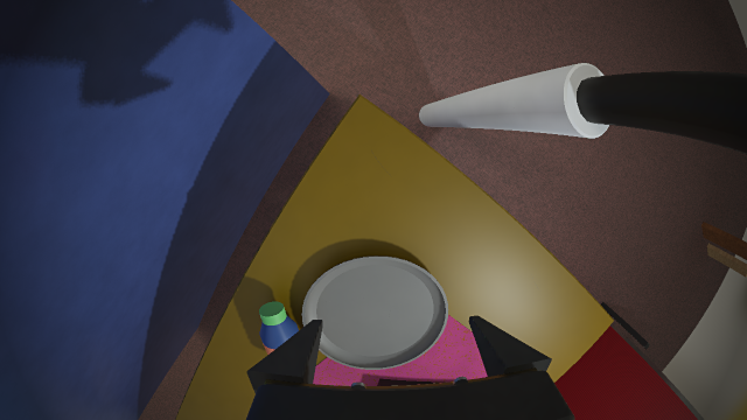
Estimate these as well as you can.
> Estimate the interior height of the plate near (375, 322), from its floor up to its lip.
About 1 centimeter
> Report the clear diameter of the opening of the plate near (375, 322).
About 17 centimeters
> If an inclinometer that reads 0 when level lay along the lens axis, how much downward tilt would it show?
About 73 degrees
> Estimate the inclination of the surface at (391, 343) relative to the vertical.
About 90 degrees
